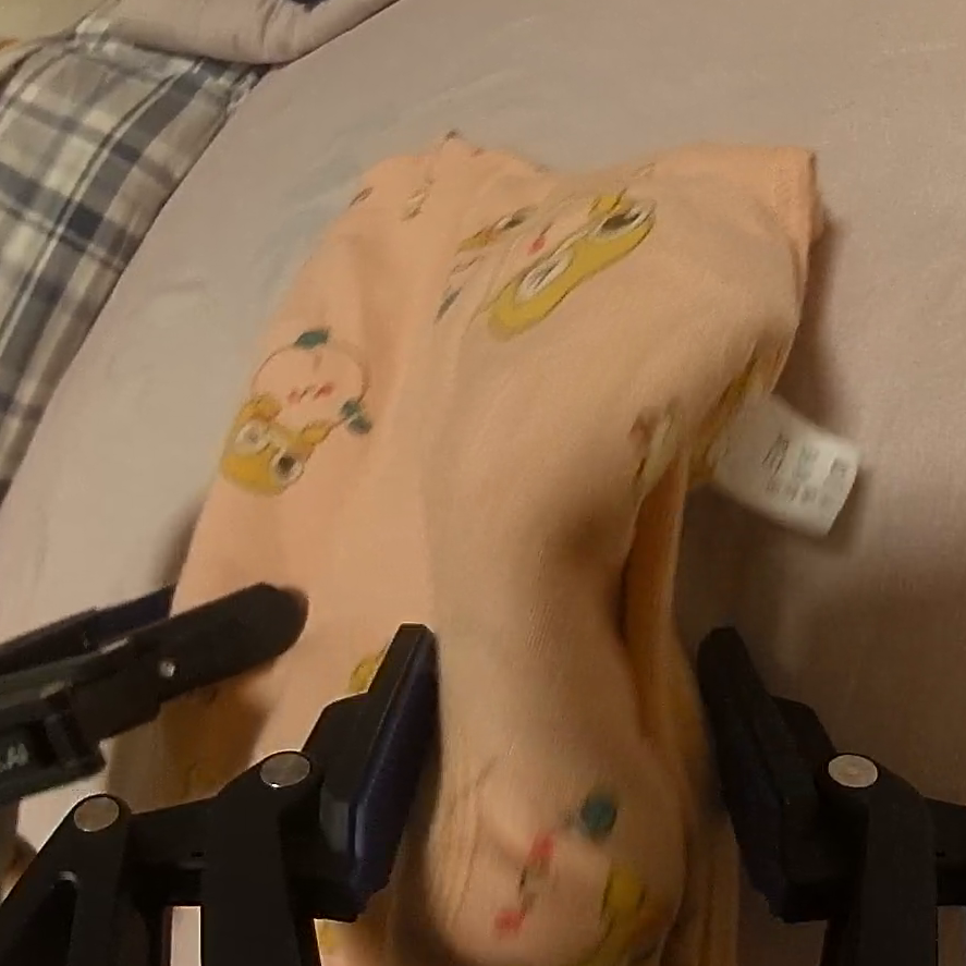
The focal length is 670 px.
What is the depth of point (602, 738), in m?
0.078
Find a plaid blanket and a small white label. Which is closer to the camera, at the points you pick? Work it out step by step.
Plaid blanket: at (96, 126), depth ≈ 49.8 cm
Small white label: at (792, 471), depth ≈ 12.0 cm
Depths: 12.0 < 49.8
Answer: small white label
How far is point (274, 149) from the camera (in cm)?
43.4
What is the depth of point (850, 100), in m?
0.170
